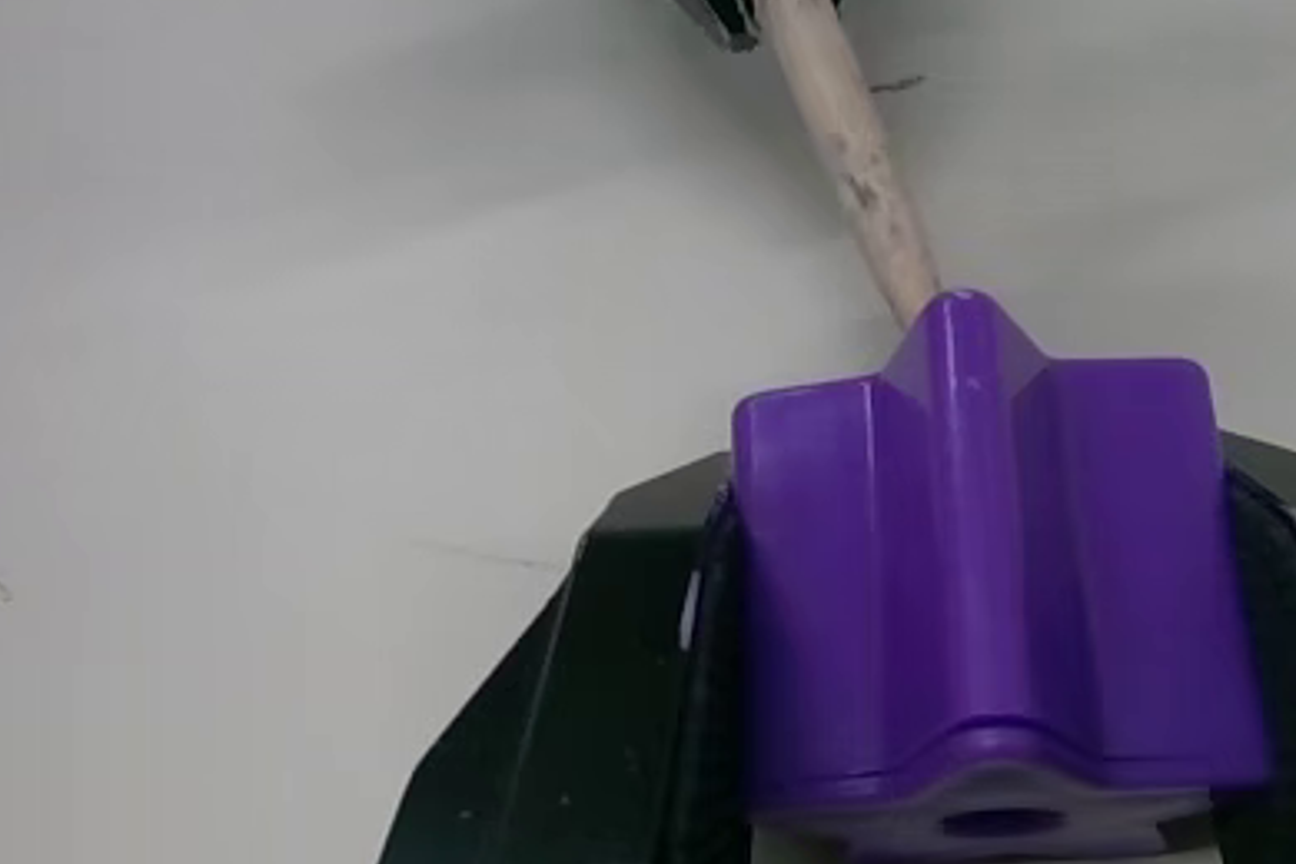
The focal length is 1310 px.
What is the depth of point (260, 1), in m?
0.144
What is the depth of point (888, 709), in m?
0.074
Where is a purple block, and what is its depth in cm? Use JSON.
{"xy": [995, 616], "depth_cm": 6.9}
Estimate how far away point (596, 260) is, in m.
0.120
